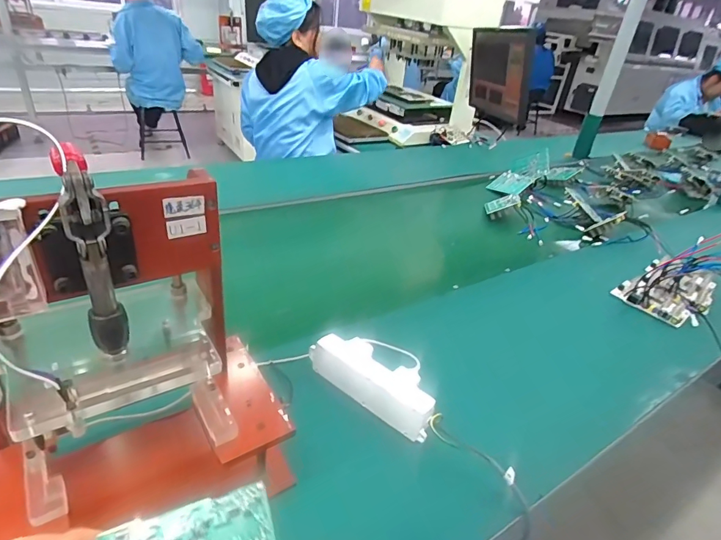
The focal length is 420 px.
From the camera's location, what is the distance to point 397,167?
161.8 centimetres

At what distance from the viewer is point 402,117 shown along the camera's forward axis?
1.90m

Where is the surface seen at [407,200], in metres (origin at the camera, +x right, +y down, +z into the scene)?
(0.175, -0.259, 1.585)

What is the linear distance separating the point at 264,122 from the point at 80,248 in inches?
58.56

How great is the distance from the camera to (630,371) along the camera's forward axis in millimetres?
940

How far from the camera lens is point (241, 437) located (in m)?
0.39

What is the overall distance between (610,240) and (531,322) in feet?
0.95

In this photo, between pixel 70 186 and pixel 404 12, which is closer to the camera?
pixel 70 186

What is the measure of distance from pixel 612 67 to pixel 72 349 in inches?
72.45

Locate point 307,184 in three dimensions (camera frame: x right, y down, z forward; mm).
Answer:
(-218, -350, 1729)

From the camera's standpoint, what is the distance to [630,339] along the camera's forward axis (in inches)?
35.29

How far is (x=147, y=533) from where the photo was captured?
24.3cm

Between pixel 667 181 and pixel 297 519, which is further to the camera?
pixel 667 181

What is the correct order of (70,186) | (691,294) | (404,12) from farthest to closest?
(404,12)
(691,294)
(70,186)

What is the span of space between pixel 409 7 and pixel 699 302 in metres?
1.58

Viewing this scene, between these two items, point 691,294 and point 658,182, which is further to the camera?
point 658,182

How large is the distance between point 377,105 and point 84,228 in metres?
1.93

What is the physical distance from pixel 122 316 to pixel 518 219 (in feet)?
3.27

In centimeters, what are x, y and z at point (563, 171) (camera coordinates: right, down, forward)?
(68.4, -33.0, 142.7)

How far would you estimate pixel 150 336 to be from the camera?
397 millimetres

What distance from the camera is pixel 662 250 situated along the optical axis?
0.99 meters

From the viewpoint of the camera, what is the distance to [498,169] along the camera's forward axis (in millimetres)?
1400

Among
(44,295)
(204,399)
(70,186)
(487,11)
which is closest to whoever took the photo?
(70,186)
